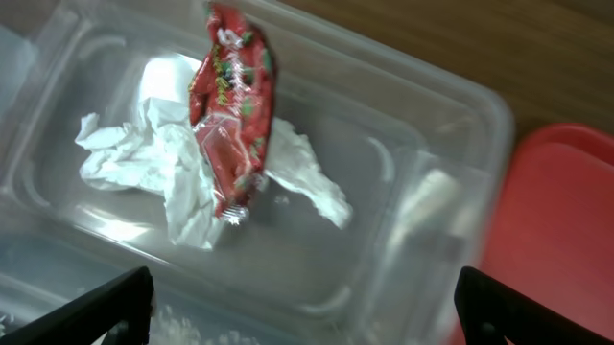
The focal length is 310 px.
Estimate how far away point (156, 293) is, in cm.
23.9
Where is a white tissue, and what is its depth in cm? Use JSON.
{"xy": [146, 158], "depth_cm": 22.2}
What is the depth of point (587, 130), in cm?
25.1
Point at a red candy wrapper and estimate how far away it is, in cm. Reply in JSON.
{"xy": [233, 82], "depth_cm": 18.9}
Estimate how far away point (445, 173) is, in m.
0.256
